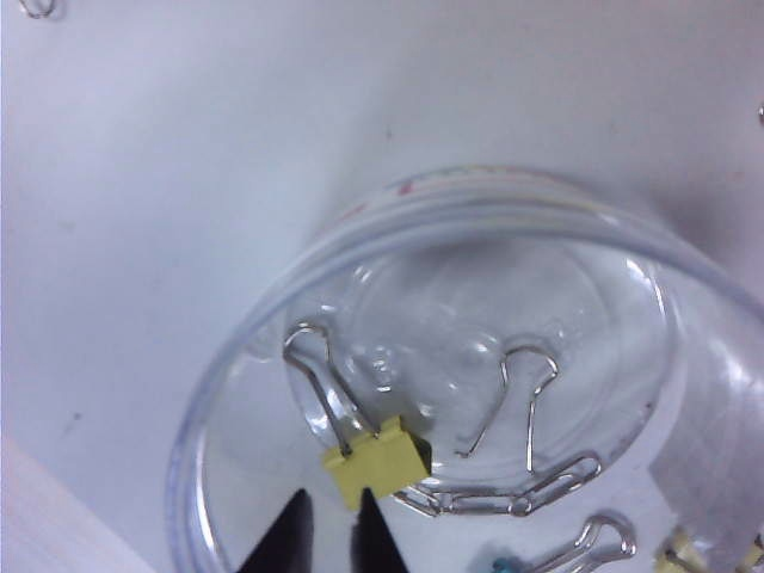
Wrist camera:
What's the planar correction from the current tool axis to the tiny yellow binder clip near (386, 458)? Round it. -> right: 1 cm / down: 3 cm
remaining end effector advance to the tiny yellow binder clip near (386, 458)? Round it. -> roughly 3 cm
